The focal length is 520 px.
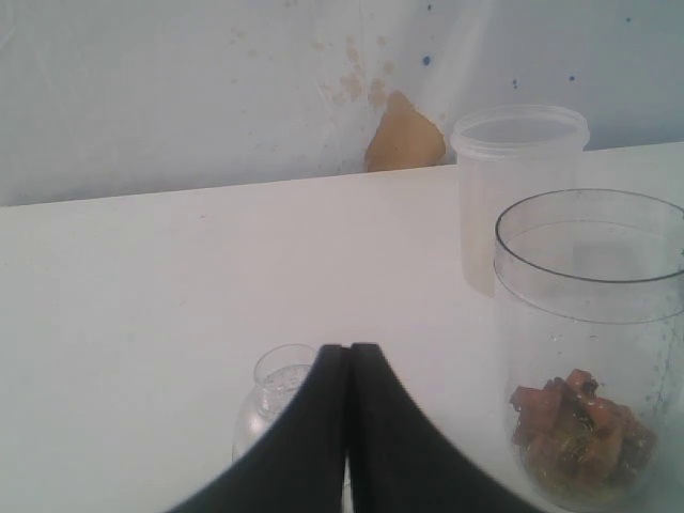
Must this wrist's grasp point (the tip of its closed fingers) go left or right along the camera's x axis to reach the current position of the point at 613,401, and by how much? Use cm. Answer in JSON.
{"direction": "right", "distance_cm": 11.5}

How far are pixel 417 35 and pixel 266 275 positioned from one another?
31.7 cm

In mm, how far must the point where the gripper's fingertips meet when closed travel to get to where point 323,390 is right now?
28

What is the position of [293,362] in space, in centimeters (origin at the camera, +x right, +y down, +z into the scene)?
(-3.2, 8.7, 35.4)

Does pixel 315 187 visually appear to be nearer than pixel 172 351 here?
No

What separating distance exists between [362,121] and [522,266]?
448 mm

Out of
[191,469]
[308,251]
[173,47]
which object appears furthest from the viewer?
[173,47]

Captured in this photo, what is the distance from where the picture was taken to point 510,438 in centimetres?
28.5

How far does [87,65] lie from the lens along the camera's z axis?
0.618 metres

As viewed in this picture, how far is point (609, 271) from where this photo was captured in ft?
0.917

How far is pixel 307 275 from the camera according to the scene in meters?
0.480

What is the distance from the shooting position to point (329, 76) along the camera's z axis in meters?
0.615

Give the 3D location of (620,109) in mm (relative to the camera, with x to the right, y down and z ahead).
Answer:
(331, -146, 628)

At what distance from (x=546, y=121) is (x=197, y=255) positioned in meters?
0.346

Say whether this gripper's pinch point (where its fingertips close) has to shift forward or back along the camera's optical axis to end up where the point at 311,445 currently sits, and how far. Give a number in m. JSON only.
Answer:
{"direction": "back", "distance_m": 0.044}

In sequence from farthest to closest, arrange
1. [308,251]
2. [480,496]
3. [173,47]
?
[173,47] > [308,251] > [480,496]

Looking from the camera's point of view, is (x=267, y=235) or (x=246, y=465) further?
(x=267, y=235)

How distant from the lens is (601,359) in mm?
217

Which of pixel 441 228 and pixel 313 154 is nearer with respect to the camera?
pixel 441 228

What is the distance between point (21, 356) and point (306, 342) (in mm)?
229

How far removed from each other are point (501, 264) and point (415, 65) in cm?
41.9

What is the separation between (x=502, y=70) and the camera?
1.988 feet

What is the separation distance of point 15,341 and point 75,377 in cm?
8.9

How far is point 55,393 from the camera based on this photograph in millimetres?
381

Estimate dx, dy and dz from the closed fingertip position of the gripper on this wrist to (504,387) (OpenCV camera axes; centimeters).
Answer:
(8.2, 4.7, 14.9)

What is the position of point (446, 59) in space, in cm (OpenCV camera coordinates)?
(12.0, -19.7, 60.1)

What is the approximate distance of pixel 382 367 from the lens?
10.3 centimetres
